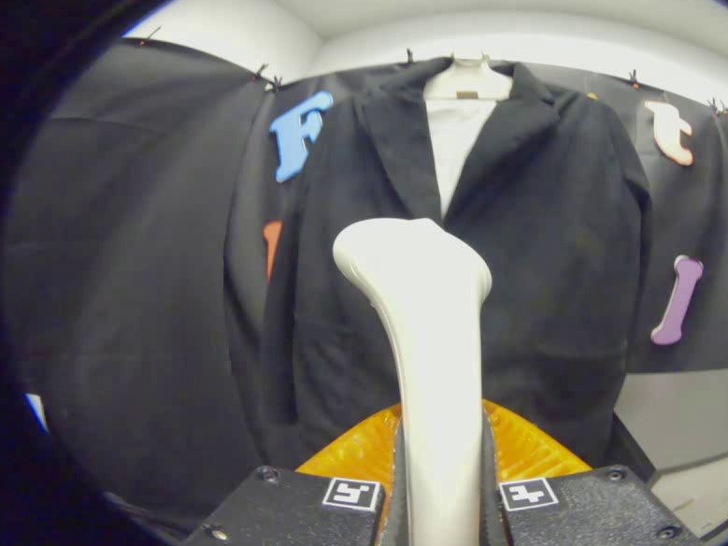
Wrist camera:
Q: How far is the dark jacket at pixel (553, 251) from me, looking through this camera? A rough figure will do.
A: 0.25 m
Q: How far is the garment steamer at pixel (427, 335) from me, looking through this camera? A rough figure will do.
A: 0.12 m
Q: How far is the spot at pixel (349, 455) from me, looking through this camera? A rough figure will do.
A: 0.09 m
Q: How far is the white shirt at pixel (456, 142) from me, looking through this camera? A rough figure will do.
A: 0.31 m
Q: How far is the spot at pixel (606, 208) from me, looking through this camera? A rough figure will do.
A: 0.23 m
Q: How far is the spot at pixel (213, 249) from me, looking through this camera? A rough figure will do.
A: 0.88 m
